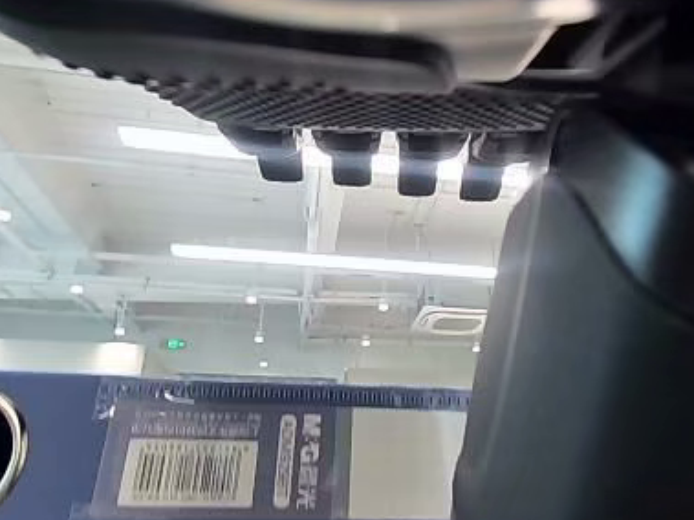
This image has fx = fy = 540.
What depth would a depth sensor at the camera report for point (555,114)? around 60 mm
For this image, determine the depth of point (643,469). around 47 mm
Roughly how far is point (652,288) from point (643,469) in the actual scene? around 17 mm
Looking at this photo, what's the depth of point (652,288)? around 44 mm
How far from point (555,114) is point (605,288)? around 23 mm
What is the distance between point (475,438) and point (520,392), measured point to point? around 13 mm
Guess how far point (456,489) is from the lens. around 74 mm
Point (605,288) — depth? around 47 mm
